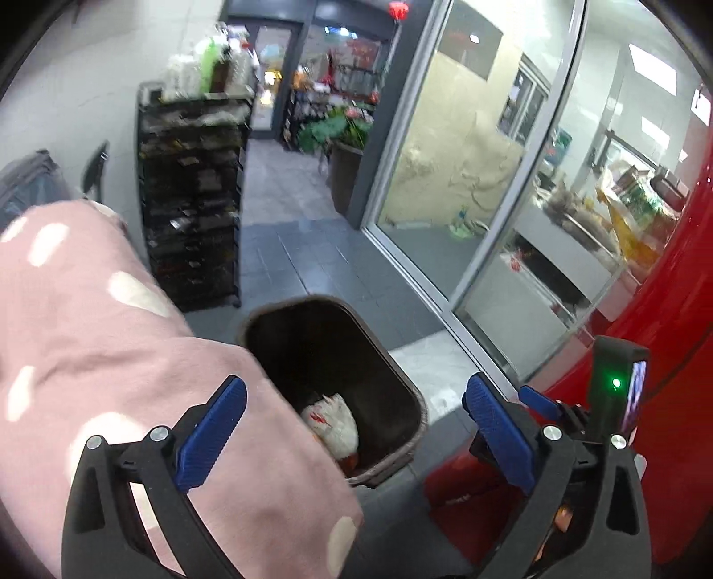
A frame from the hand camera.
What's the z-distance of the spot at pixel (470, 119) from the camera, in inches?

55.7 in.

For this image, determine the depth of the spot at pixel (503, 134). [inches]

64.4 in.

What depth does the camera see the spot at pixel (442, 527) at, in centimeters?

56.9 cm.

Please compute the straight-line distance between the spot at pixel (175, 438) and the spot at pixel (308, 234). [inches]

62.9 in.

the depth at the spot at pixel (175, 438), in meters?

0.063 m.

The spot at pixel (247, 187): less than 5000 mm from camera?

Yep.

